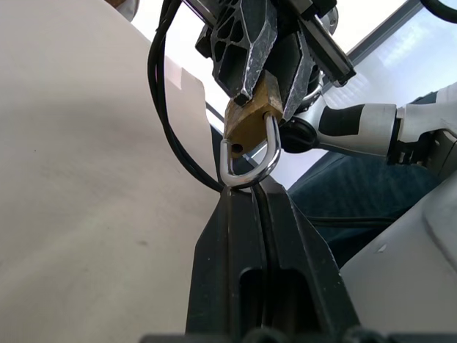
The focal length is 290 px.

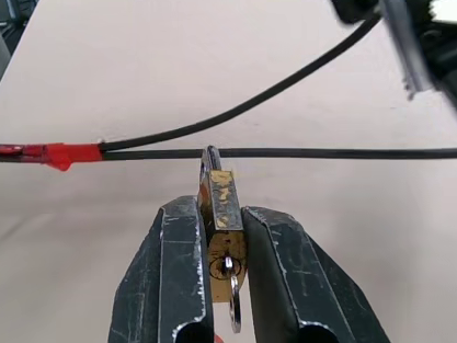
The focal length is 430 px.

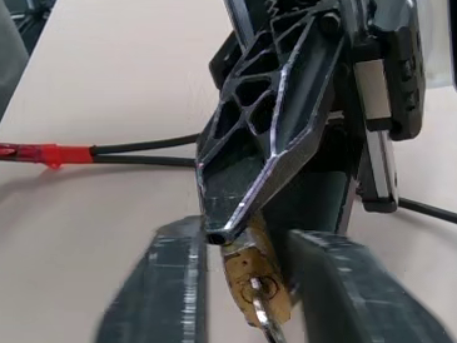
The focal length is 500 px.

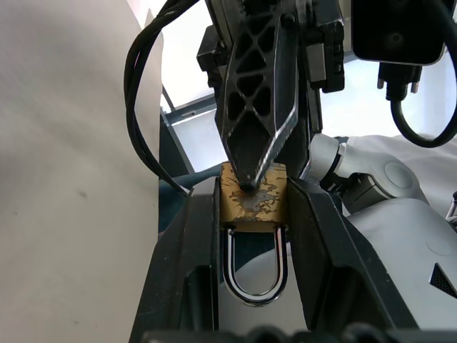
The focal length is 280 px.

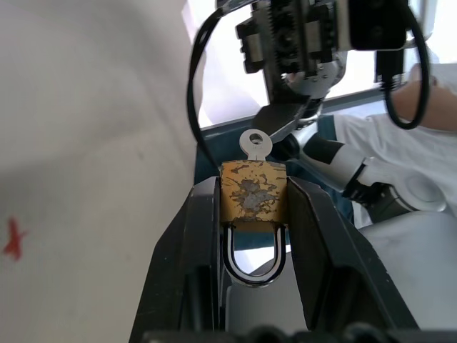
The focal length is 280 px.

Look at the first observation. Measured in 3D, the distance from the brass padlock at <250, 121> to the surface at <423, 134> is 11.0 inches.
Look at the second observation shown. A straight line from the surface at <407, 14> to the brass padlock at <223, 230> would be 3.6 inches long.
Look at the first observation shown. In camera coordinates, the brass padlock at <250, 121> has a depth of 3.6 inches.
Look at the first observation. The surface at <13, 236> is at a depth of 6.7 inches.
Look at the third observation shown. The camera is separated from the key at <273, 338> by 4.1 inches.
